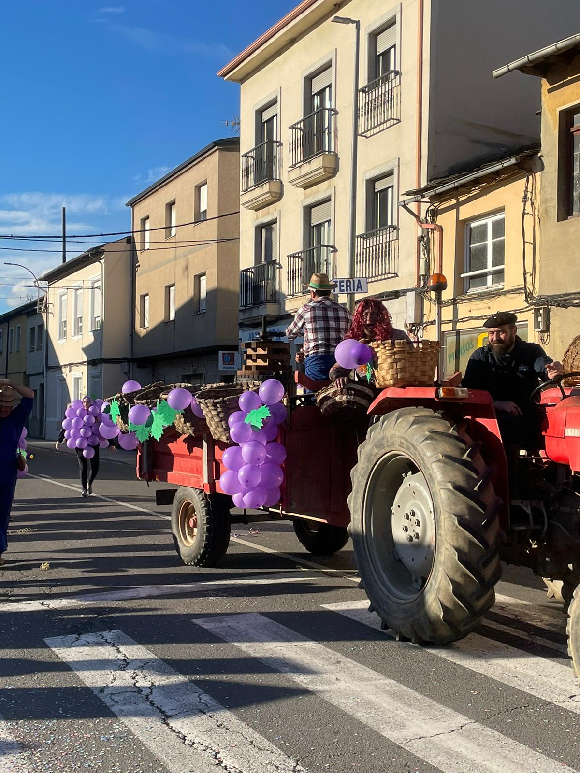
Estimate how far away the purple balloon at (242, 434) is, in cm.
630.5
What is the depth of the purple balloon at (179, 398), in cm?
696.1
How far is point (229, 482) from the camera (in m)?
6.47
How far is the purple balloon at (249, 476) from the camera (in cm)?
629.7
